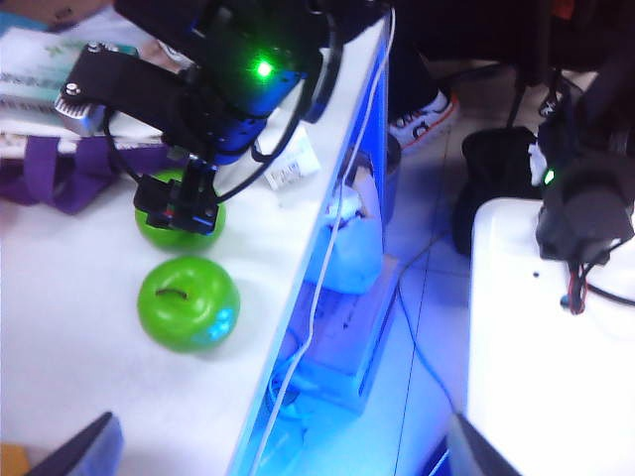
> The spot at pixel (x=601, y=150) vs the spot at pixel (x=401, y=292): is the first one farther from the camera? True or false?
False.
> Is the spot at pixel (x=109, y=24) or the spot at pixel (x=153, y=443) the nearer one?
The spot at pixel (x=153, y=443).
> Guess how far the spot at pixel (x=430, y=50) is from the lens. Report lengths in metres.
Approximately 1.254 m.
> How much more depth does the spot at pixel (x=105, y=386) have than the spot at pixel (x=223, y=57) in metres?
Approximately 0.133 m.
> How much distance lies between the spot at pixel (x=601, y=150) and the spot at pixel (x=105, y=386), point to point in metres?
Approximately 0.430 m.
> Compute the norm of the vector from the spot at pixel (x=153, y=443) to the spot at pixel (x=430, y=50). Report lengths in metres.
Approximately 1.203 m.
> how far the spot at pixel (x=401, y=292) from the spot at pixel (x=223, y=57)
Report lengths in metres.
Approximately 1.035 m.
